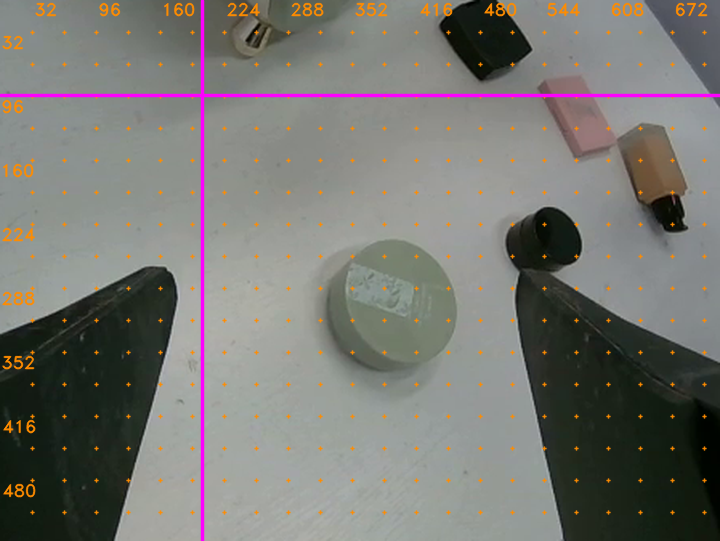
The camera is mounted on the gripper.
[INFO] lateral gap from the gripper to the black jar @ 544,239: Right by 13.1 cm.
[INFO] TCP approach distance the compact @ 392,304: 11.2 cm.
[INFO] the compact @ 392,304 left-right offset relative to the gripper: Right by 2.1 cm.
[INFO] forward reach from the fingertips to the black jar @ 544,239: 18.6 cm.
